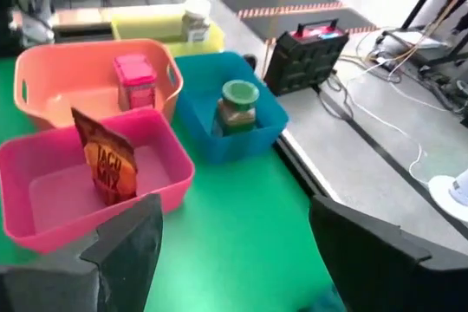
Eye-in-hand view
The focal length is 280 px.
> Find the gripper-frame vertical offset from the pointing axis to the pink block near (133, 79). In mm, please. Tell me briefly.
Shift 22 mm up to line up.
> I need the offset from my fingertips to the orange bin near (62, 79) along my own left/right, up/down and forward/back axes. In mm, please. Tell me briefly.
You'd move 246 mm left, 16 mm up and 359 mm forward.
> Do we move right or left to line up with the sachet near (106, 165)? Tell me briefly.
Left for the sachet near (106, 165).
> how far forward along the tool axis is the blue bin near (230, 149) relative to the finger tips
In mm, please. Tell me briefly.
268 mm more.
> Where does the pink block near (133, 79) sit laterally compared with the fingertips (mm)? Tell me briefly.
It's 117 mm left.
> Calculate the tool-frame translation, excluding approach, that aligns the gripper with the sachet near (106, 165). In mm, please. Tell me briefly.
Shift 124 mm left and 57 mm down.
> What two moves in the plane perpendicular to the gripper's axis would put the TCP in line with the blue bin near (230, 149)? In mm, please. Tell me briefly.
The gripper should go 15 mm right and 69 mm down.
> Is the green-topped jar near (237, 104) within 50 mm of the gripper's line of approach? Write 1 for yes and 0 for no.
1
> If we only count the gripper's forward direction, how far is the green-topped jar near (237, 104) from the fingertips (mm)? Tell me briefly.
About 247 mm.
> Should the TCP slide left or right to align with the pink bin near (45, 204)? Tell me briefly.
Left, as far as I can tell.
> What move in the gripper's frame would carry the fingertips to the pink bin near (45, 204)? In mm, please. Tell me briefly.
It's 209 mm left, 112 mm down and 195 mm forward.
